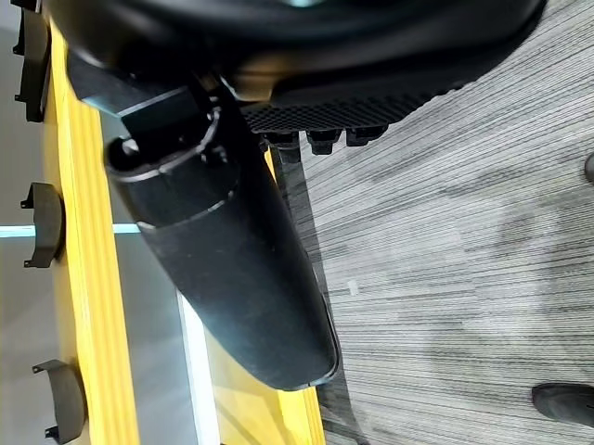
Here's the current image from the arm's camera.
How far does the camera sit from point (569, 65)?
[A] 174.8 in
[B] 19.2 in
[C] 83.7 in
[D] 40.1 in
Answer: [B] 19.2 in
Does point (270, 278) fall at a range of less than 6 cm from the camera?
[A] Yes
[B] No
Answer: [B] No
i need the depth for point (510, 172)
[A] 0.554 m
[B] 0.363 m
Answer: [A] 0.554 m
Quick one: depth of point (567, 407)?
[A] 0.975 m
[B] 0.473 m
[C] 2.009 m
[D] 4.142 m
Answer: [B] 0.473 m
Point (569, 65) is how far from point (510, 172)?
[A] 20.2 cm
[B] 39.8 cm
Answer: [A] 20.2 cm
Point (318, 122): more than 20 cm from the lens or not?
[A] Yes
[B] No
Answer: [B] No
